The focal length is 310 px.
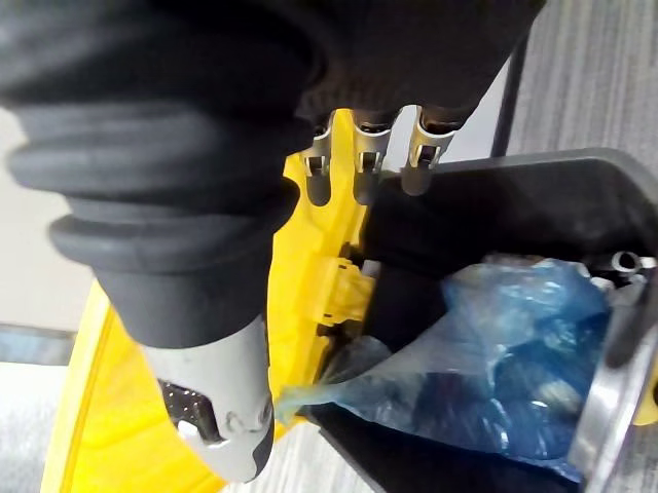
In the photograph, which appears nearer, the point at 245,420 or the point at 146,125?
the point at 146,125

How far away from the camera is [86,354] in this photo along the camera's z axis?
168 mm

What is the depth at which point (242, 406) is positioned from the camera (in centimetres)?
7.4

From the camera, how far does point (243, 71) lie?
0.043m

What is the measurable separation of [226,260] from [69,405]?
183 mm

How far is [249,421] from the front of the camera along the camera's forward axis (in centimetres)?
7.7

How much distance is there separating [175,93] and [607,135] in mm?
829

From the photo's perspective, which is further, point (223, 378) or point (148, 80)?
point (223, 378)

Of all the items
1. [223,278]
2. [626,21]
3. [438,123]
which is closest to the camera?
[223,278]

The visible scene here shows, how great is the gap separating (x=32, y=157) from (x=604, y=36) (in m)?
0.956

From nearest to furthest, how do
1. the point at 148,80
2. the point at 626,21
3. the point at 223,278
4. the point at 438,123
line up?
the point at 148,80
the point at 223,278
the point at 438,123
the point at 626,21

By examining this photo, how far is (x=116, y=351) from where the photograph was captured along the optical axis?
6.83 inches

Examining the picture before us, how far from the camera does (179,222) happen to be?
5.4 centimetres

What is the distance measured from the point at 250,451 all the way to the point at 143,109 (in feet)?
0.266

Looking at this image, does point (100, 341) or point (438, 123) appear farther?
point (100, 341)

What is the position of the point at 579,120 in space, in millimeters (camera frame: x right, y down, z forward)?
(527, -281, 628)

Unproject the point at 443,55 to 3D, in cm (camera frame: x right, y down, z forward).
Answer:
(2.6, -4.3, 6.6)

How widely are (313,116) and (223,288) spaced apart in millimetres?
51

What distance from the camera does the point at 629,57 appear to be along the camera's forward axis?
584mm

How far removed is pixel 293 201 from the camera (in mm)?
67

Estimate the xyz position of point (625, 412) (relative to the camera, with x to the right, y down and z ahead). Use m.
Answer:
(0.211, 0.107, 0.210)

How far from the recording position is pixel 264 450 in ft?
0.283

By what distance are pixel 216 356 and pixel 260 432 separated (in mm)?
30
